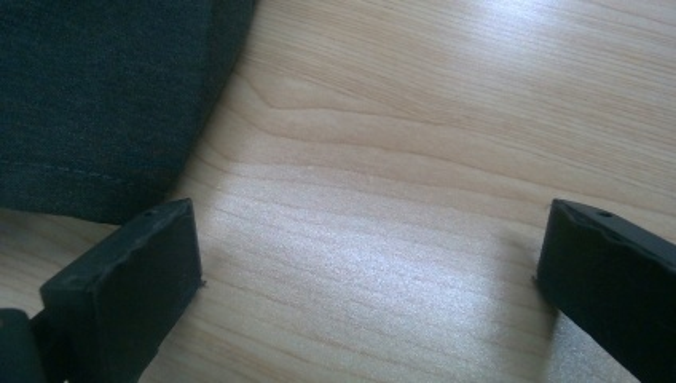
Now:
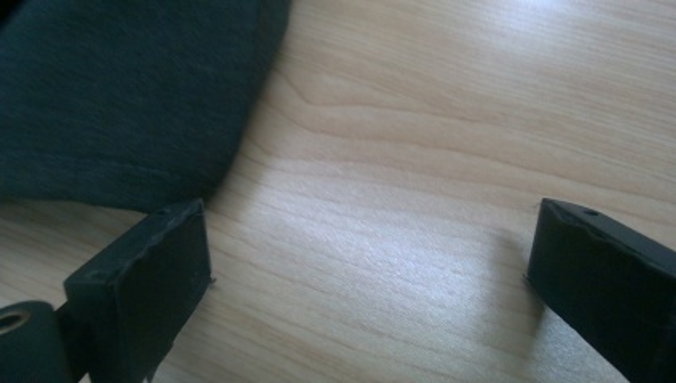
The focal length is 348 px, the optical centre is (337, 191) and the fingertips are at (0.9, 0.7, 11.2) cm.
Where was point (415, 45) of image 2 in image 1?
[380, 49]
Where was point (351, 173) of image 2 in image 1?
[311, 177]
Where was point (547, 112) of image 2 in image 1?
[514, 116]
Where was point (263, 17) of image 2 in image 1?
[220, 18]
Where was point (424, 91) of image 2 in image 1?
[389, 95]
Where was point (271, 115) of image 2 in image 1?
[231, 118]
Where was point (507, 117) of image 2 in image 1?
[471, 120]
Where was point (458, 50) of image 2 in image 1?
[424, 54]
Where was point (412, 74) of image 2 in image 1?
[376, 77]
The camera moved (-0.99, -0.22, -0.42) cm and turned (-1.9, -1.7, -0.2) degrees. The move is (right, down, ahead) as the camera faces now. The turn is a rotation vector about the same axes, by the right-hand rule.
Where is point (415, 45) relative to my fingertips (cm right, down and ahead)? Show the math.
Same point in image 1: (380, 49)
Lens distortion: small
Without the rotation = (380, 49) rotated by (1.9, 1.7, 0.2) degrees = (392, 35)
Disparity in x = 392 - 415 = -23 px
Pixels from centre = 392 - 337 = 55 px
Depth = (focal length * move right - pixels from centre * move ahead) / disparity = (348 * (-0.99) - 55 * (-0.42)) / (-23) = (-344.52 - (-23.1)) / (-23) = -321.42 / (-23) = 14.0 cm
Right of the camera = (x - centre x) * depth / focal length = (415 - 337) * 14.0 / 348 = 3.1 cm
Down from the camera = (y - centre y) * depth / focal length = (45 - 191) * 14.0 / 348 = -5.9 cm
Offset = (right, down, depth) - fingertips = (3.1, -5.9, 14.0) - (0.9, 0.7, 11.2) = (2.2, -6.6, 2.8) cm
Between the fingers? no
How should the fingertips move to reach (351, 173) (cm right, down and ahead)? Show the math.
Same point in image 1: (311, 177)
Lens distortion: small
Without the rotation = (311, 177) rotated by (1.9, 1.7, 0.2) degrees = (321, 165)
Disparity in x = 321 - 351 = -30 px
Pixels from centre = 321 - 337 = -16 px
Depth = (focal length * move right - pixels from centre * move ahead) / disparity = (348 * (-0.99) - (-16) * (-0.42)) / (-30) = (-344.52 - 6.72) / (-30) = -351.24 / (-30) = 11.7 cm
Right of the camera = (x - centre x) * depth / focal length = (351 - 337) * 11.7 / 348 = 0.5 cm
Down from the camera = (y - centre y) * depth / focal length = (173 - 191) * 11.7 / 348 = -0.6 cm
Offset = (right, down, depth) - fingertips = (0.5, -0.6, 11.7) - (0.9, 0.7, 11.2) = (-0.4, -1.3, 0.5) cm
Between the fingers? maybe
